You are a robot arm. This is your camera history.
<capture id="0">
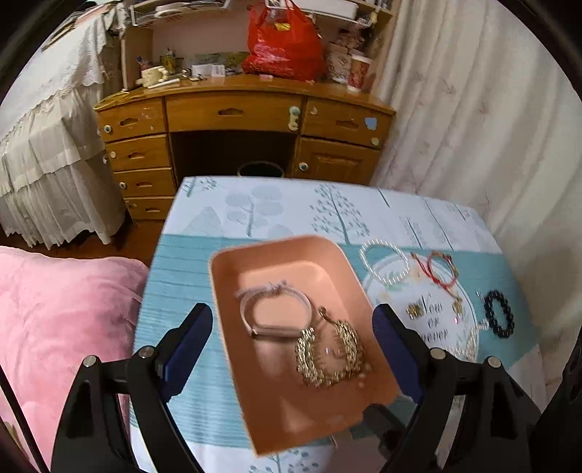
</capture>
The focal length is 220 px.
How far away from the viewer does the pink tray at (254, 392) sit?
0.160 m.
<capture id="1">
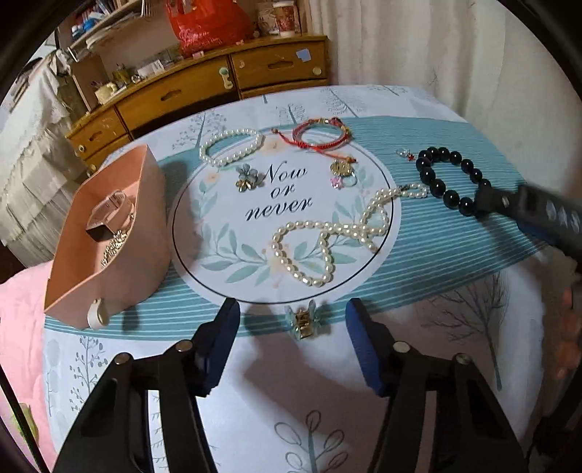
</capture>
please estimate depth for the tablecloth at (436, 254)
0.135 m.
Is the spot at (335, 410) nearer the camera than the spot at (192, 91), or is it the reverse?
The spot at (335, 410).
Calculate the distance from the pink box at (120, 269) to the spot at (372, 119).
0.305 m.
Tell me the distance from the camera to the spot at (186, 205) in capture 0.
0.295 m.
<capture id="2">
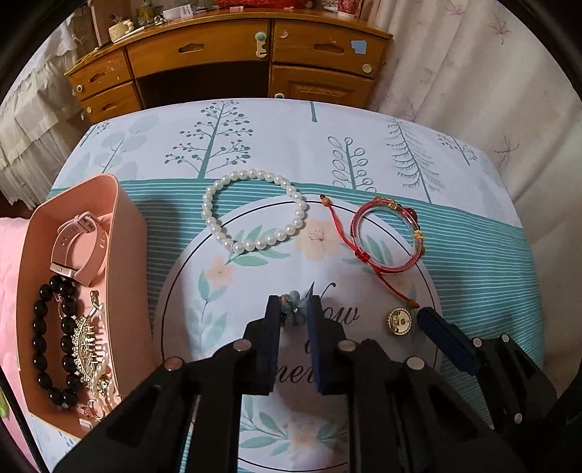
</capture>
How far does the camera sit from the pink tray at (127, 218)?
0.117 m.
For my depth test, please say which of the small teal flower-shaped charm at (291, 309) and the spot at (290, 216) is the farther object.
The spot at (290, 216).
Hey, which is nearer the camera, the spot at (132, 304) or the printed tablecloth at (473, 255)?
The spot at (132, 304).
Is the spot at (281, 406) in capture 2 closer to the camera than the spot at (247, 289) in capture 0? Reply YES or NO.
YES.
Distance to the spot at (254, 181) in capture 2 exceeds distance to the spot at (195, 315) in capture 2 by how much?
0.044 m.
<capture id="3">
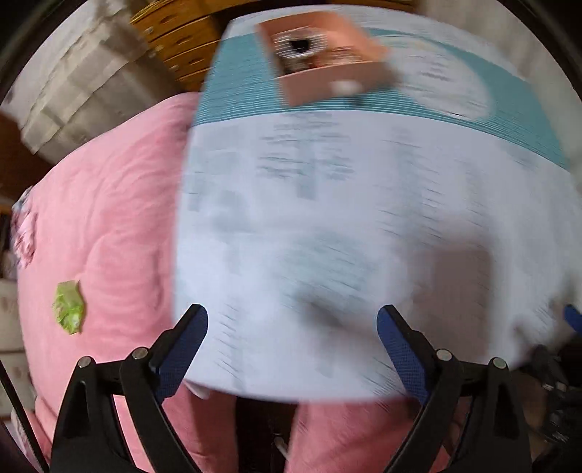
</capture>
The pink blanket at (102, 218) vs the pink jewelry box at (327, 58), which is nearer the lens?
The pink jewelry box.
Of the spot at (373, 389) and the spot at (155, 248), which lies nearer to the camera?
The spot at (373, 389).
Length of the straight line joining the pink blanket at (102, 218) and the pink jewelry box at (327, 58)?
0.590 m.
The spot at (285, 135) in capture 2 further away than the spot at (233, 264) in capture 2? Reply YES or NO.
YES.
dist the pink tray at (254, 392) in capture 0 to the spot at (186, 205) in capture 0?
0.257 m.
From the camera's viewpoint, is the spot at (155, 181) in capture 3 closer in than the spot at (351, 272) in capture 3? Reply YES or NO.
NO.
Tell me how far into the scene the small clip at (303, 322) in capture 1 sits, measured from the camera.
0.124 m.
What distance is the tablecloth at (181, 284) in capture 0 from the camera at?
0.221 m.
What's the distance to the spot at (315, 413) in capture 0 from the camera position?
0.156 m.
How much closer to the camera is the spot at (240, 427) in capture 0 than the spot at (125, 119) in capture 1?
0.475 m.
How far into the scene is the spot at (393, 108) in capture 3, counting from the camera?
0.197 m.
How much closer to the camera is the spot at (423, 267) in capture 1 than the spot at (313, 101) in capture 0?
0.508 m.
